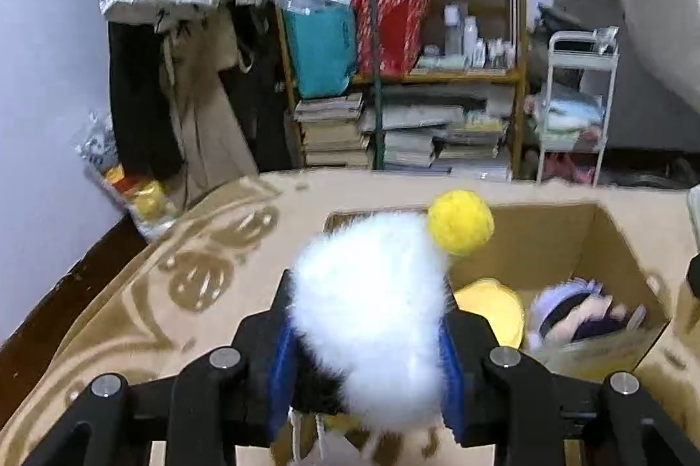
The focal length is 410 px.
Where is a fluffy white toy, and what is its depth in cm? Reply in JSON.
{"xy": [367, 306], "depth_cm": 9.2}
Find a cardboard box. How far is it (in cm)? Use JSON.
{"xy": [538, 248], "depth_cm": 34.8}
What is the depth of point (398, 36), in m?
1.068
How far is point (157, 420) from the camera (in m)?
0.060
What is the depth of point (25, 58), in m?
0.785
